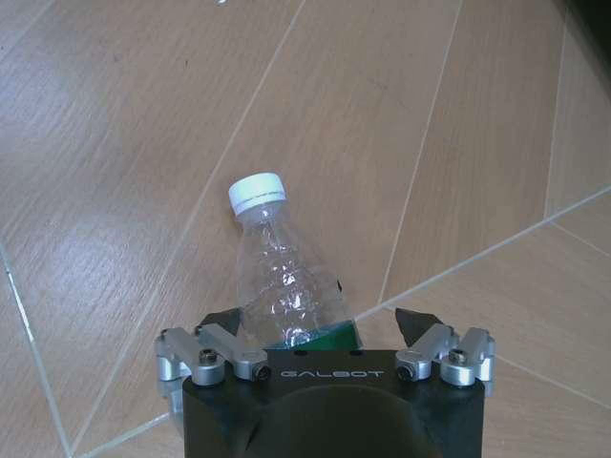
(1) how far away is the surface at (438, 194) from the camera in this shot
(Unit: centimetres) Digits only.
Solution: 31.3
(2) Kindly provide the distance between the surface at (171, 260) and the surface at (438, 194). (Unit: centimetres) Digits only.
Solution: 21.8
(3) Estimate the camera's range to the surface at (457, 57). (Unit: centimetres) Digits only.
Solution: 35.8
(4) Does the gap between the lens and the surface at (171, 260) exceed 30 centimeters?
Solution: Nope
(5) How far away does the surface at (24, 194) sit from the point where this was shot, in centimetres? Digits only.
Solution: 22.3
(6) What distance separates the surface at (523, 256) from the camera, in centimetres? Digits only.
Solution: 32.2
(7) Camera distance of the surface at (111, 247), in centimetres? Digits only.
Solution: 23.0
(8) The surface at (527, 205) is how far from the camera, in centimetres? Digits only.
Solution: 33.7
